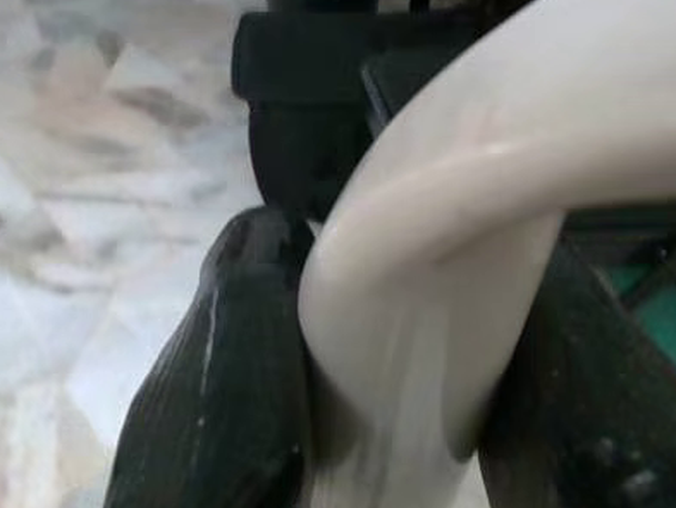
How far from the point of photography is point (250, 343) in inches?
2.53

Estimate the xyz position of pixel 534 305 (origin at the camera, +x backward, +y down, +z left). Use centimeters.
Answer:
(-7.1, 0.5, -1.9)

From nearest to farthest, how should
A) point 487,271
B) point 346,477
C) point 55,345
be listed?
point 487,271 → point 346,477 → point 55,345

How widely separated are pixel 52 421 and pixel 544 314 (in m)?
0.96

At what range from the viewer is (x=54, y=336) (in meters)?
1.02

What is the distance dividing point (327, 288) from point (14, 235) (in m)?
1.26

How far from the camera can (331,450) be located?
0.252ft

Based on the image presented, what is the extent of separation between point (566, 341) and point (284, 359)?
2.6cm

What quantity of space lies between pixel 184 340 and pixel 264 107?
3.451 feet

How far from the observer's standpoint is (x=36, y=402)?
0.94 meters

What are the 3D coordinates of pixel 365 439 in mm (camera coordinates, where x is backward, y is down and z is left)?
(-74, 20, -3)

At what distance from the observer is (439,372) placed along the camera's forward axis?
67 mm

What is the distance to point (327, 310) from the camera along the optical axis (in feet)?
0.21

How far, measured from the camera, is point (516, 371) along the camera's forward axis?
0.07 metres

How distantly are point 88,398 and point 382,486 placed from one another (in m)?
0.95

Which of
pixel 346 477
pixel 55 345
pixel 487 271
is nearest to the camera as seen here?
pixel 487 271

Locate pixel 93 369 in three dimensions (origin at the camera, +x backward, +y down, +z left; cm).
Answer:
(-97.8, 16.5, 35.0)

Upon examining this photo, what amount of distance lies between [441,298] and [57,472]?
0.93 m

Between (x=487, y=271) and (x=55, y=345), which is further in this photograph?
(x=55, y=345)

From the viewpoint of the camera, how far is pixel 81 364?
3.232ft

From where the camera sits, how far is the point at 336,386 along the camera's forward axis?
6.9cm
